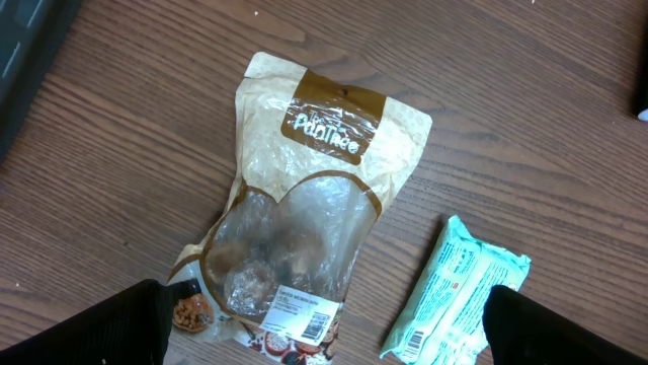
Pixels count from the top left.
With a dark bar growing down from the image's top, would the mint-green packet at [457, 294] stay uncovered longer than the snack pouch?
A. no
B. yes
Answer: B
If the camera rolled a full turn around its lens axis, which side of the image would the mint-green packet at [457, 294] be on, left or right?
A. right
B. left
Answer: A
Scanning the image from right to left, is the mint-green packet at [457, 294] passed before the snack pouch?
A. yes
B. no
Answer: A
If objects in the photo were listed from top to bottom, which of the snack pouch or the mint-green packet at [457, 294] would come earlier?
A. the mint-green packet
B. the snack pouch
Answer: B
